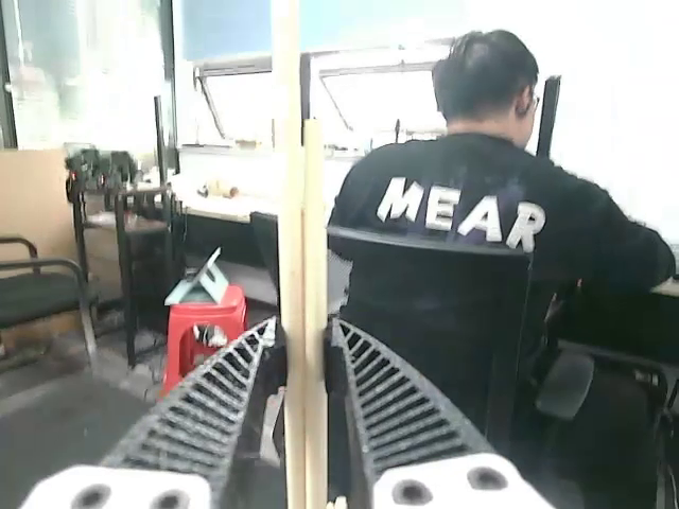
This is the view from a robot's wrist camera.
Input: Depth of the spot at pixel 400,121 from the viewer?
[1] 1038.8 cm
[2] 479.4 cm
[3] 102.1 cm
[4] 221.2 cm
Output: 4
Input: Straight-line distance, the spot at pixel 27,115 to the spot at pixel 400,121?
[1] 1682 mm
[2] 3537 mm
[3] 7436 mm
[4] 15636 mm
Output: 1
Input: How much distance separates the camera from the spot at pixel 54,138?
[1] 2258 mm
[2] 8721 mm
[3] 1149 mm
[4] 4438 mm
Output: 1
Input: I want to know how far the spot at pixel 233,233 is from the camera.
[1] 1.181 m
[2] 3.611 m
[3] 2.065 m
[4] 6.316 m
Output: 3
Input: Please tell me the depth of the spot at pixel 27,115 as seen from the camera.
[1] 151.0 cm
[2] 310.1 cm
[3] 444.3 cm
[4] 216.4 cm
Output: 4
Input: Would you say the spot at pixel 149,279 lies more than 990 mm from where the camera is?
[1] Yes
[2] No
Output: 1
